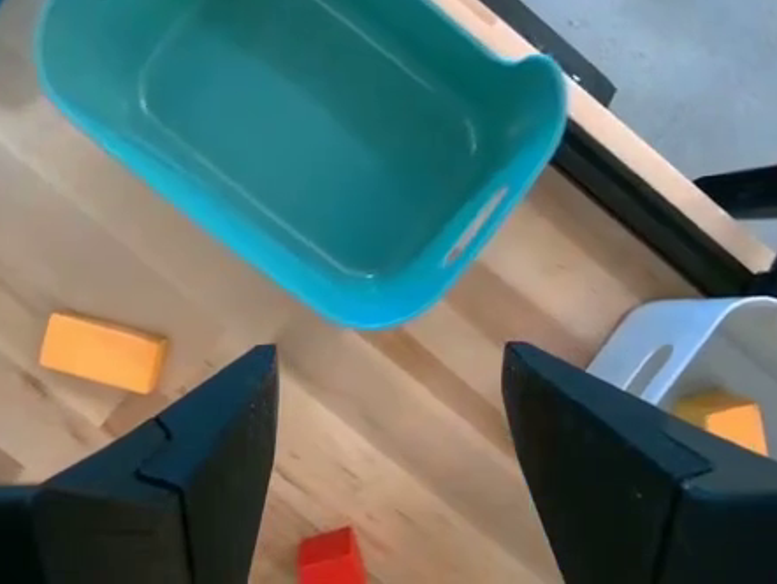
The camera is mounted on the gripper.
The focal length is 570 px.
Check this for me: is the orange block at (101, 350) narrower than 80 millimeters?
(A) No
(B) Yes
B
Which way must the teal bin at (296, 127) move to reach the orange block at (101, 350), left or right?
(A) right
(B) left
B
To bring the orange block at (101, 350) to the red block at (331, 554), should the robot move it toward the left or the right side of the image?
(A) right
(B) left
A
